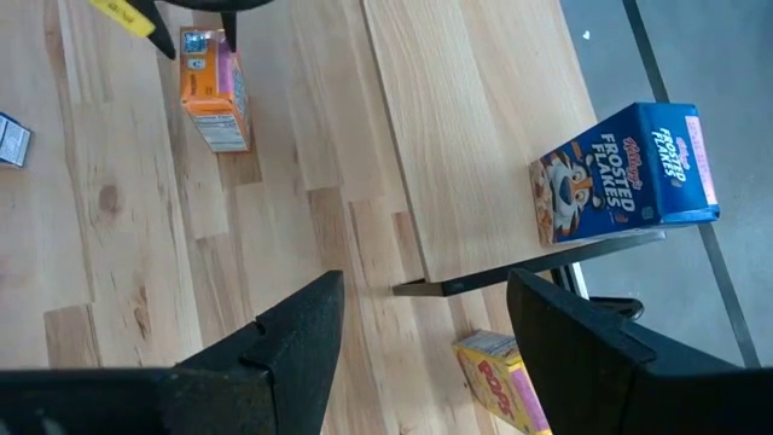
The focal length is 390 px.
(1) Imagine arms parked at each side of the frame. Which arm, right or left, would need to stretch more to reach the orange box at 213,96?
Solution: Right
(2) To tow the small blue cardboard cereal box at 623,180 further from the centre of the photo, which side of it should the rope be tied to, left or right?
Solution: Right
